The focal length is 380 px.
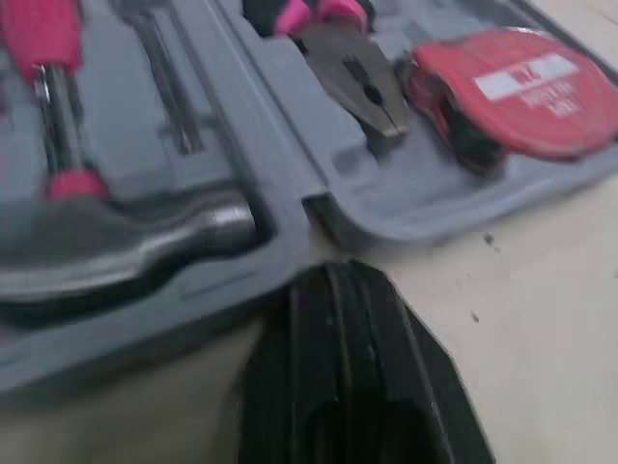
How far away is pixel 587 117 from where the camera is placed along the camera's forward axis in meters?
0.11

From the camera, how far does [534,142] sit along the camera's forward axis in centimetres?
10.5

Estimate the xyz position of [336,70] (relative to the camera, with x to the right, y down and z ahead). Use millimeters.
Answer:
(9, -52, 120)

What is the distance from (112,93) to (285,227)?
67mm

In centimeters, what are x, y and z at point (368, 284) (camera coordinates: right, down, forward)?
(1.2, 1.0, 7.4)

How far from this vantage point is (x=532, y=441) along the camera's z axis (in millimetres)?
85

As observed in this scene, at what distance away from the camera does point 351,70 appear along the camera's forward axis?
12.1 centimetres

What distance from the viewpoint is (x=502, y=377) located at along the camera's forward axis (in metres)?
0.09

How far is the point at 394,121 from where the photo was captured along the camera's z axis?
0.362ft

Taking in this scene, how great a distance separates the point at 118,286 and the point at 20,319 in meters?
0.02

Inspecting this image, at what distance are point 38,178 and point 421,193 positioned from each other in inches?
3.88

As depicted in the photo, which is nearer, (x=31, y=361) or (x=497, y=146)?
(x=31, y=361)

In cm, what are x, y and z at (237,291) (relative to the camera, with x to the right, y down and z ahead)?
(-1.4, 1.1, 7.6)

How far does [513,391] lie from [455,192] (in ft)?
0.18

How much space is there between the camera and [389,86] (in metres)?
0.12

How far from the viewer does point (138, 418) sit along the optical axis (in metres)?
0.08

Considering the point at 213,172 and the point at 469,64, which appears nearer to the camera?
the point at 213,172

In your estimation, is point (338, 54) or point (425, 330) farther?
point (338, 54)

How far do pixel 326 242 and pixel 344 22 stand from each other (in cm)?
8.5

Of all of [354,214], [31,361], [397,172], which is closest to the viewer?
[31,361]

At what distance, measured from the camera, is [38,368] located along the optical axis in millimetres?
64

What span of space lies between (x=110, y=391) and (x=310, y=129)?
0.258ft

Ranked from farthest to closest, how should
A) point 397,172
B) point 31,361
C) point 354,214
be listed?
point 397,172 → point 354,214 → point 31,361
